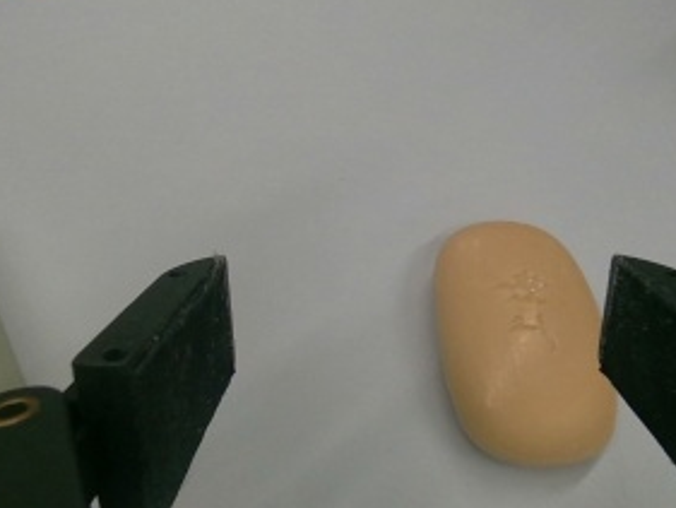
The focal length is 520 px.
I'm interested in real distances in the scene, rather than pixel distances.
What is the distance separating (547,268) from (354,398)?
8.1cm

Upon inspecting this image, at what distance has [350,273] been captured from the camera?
0.687 feet

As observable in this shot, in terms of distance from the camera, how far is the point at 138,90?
0.276m

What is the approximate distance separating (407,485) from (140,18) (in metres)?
0.296

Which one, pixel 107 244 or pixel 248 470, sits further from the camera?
pixel 107 244

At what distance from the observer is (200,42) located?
0.302 metres

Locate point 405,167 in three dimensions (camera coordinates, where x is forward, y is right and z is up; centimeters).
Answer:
(24.5, 3.2, 4.1)

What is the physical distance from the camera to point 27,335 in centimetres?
19.3

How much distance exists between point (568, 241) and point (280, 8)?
22.4 cm

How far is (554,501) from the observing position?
6.27 inches

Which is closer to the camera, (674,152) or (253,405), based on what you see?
(253,405)

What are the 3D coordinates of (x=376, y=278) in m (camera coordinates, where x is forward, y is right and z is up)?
(0.208, 0.016, -0.010)

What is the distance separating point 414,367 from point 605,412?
63 millimetres

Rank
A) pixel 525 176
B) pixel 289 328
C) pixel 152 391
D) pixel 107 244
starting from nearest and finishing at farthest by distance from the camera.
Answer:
pixel 152 391, pixel 289 328, pixel 107 244, pixel 525 176

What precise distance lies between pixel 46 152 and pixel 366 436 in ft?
0.640

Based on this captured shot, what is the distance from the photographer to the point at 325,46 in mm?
301

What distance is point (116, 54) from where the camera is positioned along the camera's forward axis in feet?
0.966

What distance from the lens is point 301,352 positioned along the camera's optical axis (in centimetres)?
18.9

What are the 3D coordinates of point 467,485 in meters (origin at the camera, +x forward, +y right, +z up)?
(0.162, 0.041, -0.073)

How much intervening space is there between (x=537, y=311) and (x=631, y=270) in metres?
0.086

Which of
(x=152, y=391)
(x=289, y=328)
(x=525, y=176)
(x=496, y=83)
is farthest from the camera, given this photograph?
(x=496, y=83)

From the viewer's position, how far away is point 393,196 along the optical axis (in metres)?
0.234

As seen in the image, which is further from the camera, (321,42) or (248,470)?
(321,42)
